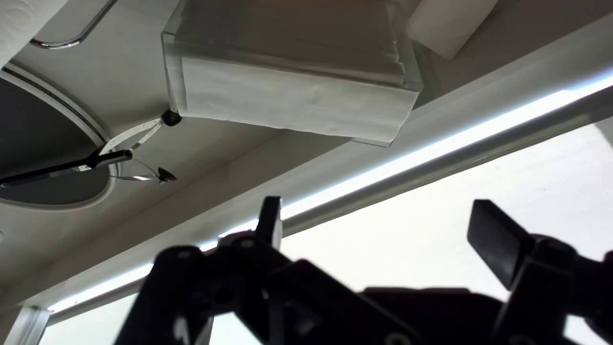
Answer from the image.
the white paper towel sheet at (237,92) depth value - 36.0 cm.
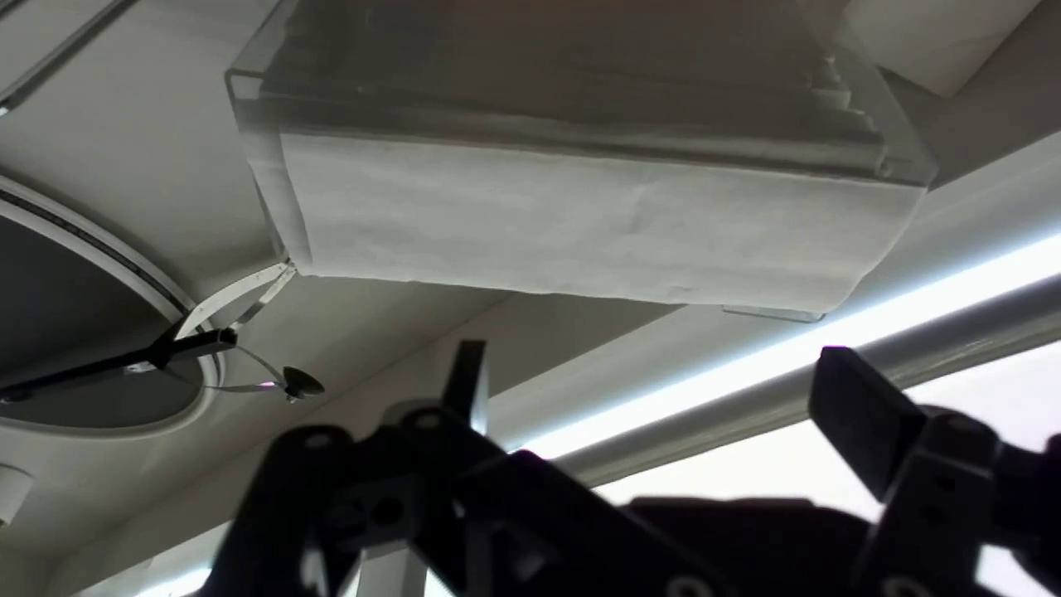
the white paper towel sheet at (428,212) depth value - 23.8 cm.
